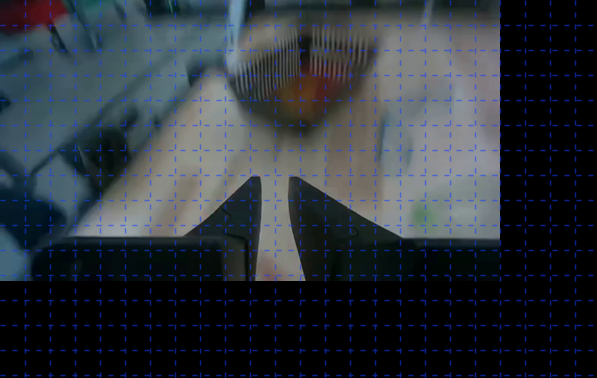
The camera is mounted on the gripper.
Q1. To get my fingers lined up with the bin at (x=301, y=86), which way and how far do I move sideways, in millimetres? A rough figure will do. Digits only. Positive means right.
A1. 49

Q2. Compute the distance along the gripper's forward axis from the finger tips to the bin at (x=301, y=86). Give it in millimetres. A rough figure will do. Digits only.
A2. 211

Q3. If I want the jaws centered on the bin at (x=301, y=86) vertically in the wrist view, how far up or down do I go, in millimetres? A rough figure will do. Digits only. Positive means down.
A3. -12

